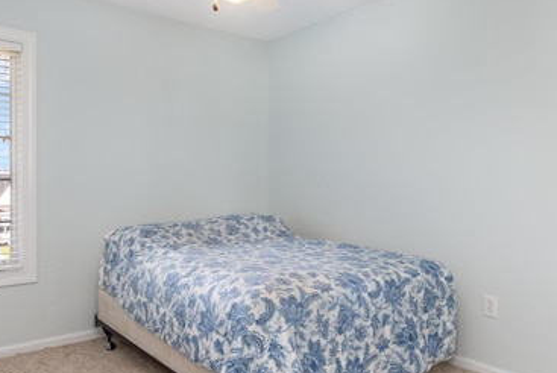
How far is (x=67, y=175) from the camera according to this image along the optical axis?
326cm

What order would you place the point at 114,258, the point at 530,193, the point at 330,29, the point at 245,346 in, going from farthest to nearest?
the point at 330,29 > the point at 114,258 > the point at 530,193 > the point at 245,346

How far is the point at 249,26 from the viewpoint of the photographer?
395 cm

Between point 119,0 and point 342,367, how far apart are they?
2.81 metres

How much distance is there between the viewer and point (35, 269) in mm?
3136

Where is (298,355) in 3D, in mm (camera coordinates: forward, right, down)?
(1987, 80, 696)

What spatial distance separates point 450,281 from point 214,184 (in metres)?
2.08

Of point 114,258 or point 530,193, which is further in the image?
point 114,258

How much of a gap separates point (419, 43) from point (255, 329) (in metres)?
2.21

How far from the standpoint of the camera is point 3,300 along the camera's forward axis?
9.92 ft

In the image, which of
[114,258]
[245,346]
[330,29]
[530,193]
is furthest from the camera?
[330,29]

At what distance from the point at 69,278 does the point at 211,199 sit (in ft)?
4.16

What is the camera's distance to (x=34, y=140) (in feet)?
10.2

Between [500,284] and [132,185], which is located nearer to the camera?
[500,284]

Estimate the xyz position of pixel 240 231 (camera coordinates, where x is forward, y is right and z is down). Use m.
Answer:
(3.74, -0.30, 0.35)

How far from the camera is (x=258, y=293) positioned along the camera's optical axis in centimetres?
201

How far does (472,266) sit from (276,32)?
246cm

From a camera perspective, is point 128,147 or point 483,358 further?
point 128,147

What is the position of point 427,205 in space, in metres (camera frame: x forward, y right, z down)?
(3.14, 0.96, 0.12)

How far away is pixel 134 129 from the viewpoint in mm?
3575

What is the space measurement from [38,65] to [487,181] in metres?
2.91

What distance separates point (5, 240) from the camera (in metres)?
3.07

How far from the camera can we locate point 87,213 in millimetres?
3358
